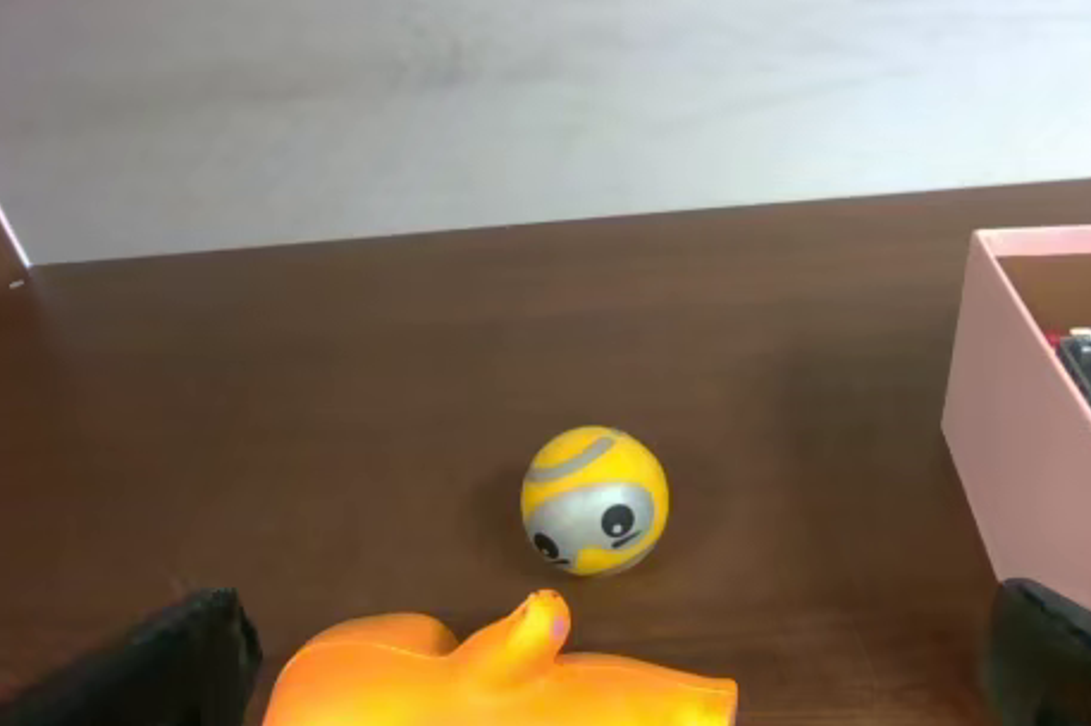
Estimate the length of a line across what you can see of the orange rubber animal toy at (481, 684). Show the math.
True size ≈ 13.0 cm
Edge pixels: (275, 684), (734, 684)
Size in pixels = 734 − 275 = 459 px
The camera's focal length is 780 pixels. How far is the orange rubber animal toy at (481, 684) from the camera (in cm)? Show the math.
Depth = focal length × true size ÷ size in pixels = 780 × 13.0 ÷ 459 = 22.1 cm
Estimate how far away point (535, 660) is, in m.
0.202
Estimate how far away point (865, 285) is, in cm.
48.4
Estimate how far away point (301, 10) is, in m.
0.539
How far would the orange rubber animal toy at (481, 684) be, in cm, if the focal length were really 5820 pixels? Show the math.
Depth = focal length × true size ÷ size in pixels = 5820 × 13.0 ÷ 459 = 164.8 cm
